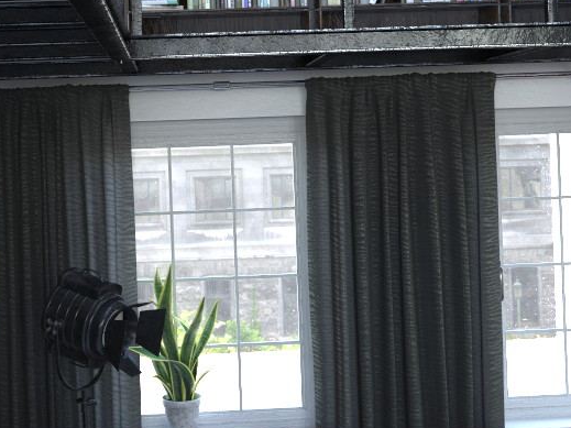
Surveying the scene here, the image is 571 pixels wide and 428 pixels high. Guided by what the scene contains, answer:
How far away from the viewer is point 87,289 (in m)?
4.00

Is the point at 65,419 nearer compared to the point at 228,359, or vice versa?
the point at 65,419

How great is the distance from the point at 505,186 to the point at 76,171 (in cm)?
220

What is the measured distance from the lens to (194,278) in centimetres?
496

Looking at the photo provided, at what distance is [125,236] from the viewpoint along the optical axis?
184 inches

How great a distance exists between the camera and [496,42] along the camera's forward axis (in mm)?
3979

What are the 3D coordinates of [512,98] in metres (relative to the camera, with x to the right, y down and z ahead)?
(1.13, -0.58, 4.96)

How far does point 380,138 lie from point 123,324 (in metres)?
1.65

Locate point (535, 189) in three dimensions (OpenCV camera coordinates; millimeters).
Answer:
(1288, -130, 5152)

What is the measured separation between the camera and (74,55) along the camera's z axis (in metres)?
3.78

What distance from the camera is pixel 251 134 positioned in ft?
16.2

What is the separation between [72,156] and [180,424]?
1.40 metres

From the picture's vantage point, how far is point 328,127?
4758 mm

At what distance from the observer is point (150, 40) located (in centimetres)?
382

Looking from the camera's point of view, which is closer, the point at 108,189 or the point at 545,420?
the point at 108,189

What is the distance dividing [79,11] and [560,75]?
123 inches

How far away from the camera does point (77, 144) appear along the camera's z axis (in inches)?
181

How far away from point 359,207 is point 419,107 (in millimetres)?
573

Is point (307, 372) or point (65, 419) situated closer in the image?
point (65, 419)

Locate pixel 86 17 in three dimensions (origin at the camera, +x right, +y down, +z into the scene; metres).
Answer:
(-0.52, -0.52, 2.50)

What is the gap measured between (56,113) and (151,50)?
0.96 m
